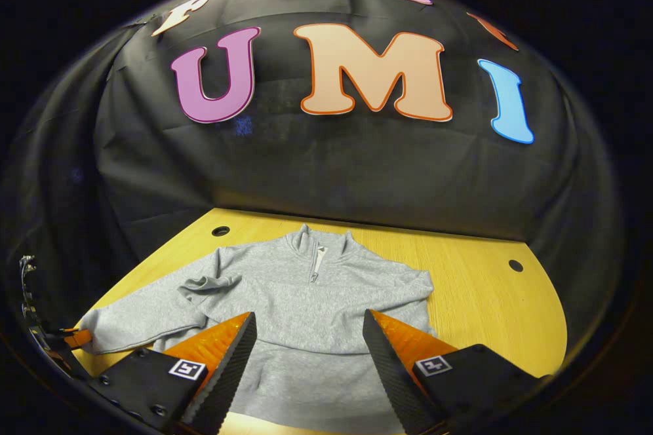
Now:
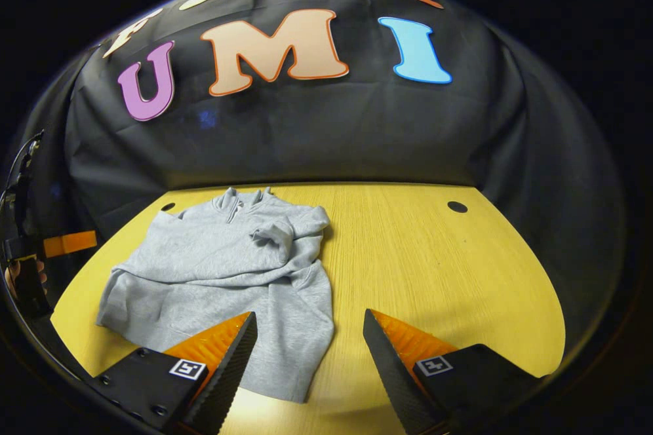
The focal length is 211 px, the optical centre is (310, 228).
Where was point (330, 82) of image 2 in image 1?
[433, 125]
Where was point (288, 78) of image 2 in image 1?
[393, 111]
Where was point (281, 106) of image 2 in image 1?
[375, 140]
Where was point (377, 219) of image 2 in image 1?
[460, 278]
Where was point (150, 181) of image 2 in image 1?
[195, 194]
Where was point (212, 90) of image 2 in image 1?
[305, 105]
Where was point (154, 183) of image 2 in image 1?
[200, 197]
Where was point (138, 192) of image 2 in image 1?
[179, 203]
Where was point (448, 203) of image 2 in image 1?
[509, 261]
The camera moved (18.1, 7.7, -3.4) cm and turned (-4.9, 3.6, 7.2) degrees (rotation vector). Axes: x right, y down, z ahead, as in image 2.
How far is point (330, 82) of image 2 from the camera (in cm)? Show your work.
In image 1: (433, 125)
Lens distortion: too large to triangulate
Depth by eye ~ 40.9 cm
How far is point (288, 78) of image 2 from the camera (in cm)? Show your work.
In image 1: (393, 111)
Lens distortion: too large to triangulate
Depth by eye ~ 40.7 cm
